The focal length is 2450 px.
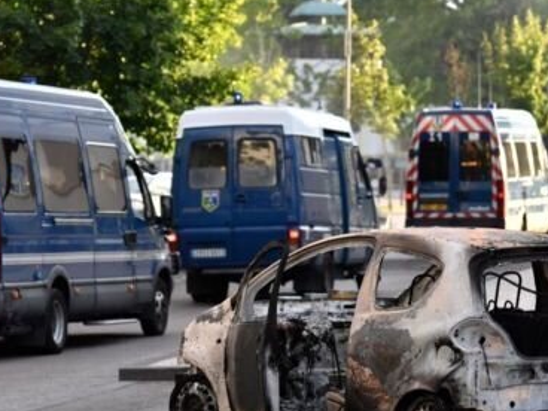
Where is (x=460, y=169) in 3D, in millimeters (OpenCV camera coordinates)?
(3356, -655, 43899)

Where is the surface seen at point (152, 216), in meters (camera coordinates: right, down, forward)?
(-1.29, 0.12, 25.99)

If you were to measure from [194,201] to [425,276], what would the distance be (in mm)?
17592

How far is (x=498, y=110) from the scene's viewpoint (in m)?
45.0

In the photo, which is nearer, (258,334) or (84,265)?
(258,334)

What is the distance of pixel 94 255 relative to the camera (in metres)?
24.3

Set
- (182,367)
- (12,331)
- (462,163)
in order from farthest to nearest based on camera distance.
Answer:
(462,163) → (12,331) → (182,367)

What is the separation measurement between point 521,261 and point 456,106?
101 feet

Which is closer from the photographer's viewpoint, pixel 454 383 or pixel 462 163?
pixel 454 383

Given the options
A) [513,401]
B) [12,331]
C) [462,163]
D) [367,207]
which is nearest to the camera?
[513,401]

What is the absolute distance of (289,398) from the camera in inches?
569

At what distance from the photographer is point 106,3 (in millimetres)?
47348

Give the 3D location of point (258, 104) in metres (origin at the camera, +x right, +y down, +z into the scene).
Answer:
(-0.20, -1.30, 31.74)

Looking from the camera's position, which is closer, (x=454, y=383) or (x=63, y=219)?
(x=454, y=383)

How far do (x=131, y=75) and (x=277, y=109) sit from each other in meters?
16.7

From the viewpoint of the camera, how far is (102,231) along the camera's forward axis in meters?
24.5

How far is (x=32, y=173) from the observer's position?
22823mm

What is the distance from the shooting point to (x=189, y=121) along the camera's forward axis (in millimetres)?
31230

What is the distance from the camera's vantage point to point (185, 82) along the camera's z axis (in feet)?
165

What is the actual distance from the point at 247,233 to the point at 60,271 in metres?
7.91

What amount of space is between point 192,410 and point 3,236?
24.5 feet

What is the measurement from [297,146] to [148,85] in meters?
17.1

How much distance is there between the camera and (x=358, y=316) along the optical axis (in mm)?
13987
